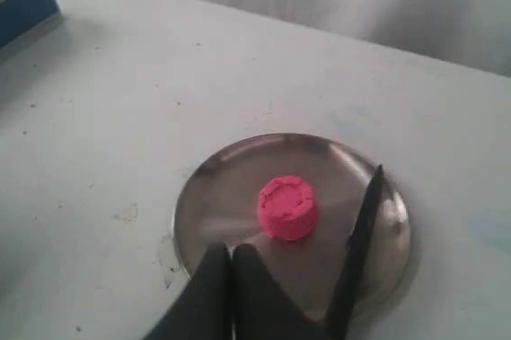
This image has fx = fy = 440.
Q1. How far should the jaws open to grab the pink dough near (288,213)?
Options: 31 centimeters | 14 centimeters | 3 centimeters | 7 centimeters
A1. 7 centimeters

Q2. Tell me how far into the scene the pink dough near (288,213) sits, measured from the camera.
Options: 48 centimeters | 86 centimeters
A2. 48 centimeters

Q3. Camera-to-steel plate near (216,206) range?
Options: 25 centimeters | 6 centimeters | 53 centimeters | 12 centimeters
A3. 53 centimeters

